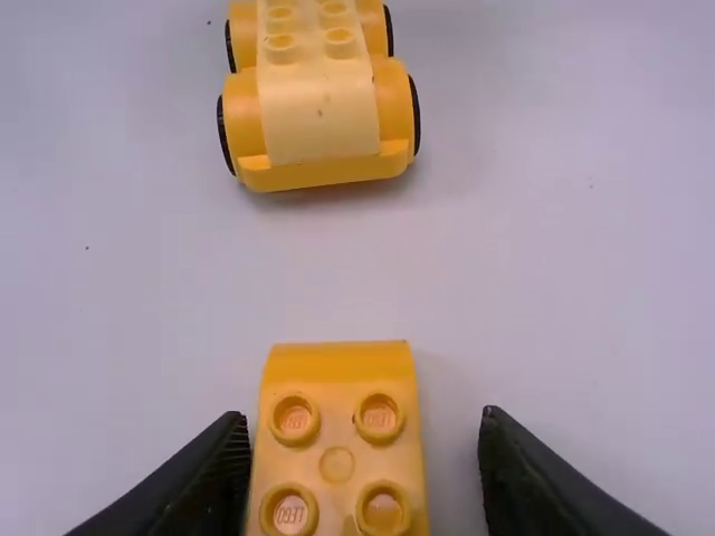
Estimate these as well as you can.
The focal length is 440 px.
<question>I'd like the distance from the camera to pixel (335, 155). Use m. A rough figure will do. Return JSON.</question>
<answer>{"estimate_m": 0.12}</answer>
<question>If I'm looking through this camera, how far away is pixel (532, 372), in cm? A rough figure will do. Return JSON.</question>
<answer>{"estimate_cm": 11}</answer>
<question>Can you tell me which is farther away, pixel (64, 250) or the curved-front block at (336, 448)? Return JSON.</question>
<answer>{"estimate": "pixel (64, 250)"}</answer>
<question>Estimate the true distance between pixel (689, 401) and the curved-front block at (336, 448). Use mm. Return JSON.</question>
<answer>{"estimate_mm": 86}</answer>
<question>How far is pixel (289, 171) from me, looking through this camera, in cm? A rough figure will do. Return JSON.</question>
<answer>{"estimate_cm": 13}</answer>
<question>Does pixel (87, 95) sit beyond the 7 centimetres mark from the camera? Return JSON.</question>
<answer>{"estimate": true}</answer>
